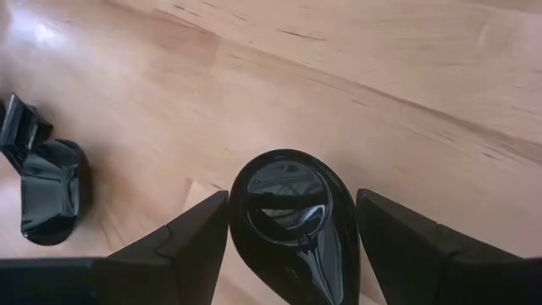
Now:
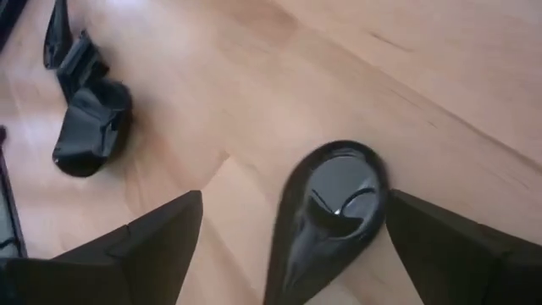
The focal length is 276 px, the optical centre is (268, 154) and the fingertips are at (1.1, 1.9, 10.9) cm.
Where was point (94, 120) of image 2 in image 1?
[53, 183]
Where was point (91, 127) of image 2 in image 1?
[52, 190]
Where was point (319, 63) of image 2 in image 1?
[249, 71]
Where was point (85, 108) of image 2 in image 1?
[39, 175]
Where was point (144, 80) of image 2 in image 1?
[90, 130]
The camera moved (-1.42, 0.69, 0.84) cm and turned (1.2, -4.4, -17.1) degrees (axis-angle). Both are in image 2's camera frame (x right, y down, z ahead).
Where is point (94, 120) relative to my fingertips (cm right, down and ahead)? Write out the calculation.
Match in image 1: (53, 183)
Lens distortion: small
With the camera's turn undone = (53, 183) rotated by (-1.2, 4.4, 17.1) degrees = (85, 129)
Disparity in x = 85 - 94 = -9 px, too small to triangulate
Estimated depth ≈ 23.0 cm
Right of the camera ≈ -14.7 cm
Down from the camera ≈ -2.8 cm
Offset = (right, down, depth) - fingertips = (-14.7, -2.8, 23.0) - (1.1, 1.9, 10.9) = (-15.8, -4.7, 12.1) cm
Is that point where the fingertips would close? no
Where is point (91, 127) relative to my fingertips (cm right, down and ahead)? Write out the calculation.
Match in image 1: (52, 190)
Lens distortion: small
With the camera's turn undone = (52, 190) rotated by (-1.2, 4.4, 17.1) degrees = (82, 135)
Disparity in x = 82 - 91 = -9 px, too small to triangulate
Estimated depth ≈ 23.1 cm
Right of the camera ≈ -15.0 cm
Down from the camera ≈ -2.3 cm
Offset = (right, down, depth) - fingertips = (-15.0, -2.3, 23.1) - (1.1, 1.9, 10.9) = (-16.1, -4.2, 12.2) cm
Is that point where the fingertips would close? no
